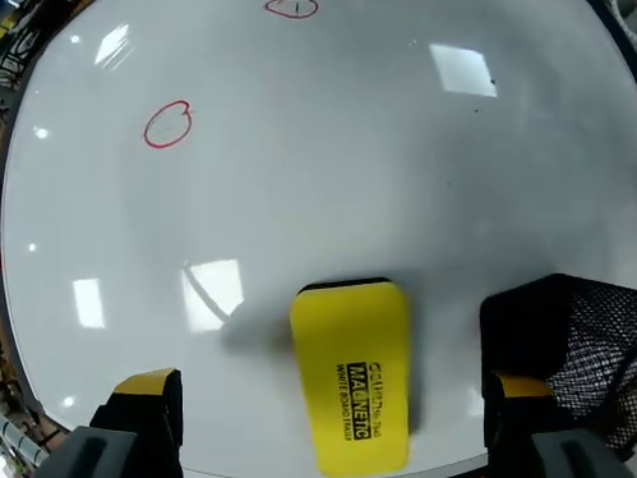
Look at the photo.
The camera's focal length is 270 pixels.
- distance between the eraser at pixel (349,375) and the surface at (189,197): 0.12 meters.
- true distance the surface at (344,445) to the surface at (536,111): 0.24 meters.
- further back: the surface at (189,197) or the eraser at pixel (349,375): The surface at (189,197).
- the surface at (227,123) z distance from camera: 0.14 meters.
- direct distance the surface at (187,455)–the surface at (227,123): 0.24 meters.
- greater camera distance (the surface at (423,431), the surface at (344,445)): The surface at (423,431).
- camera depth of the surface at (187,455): 0.14 meters.
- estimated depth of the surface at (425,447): 0.13 meters.
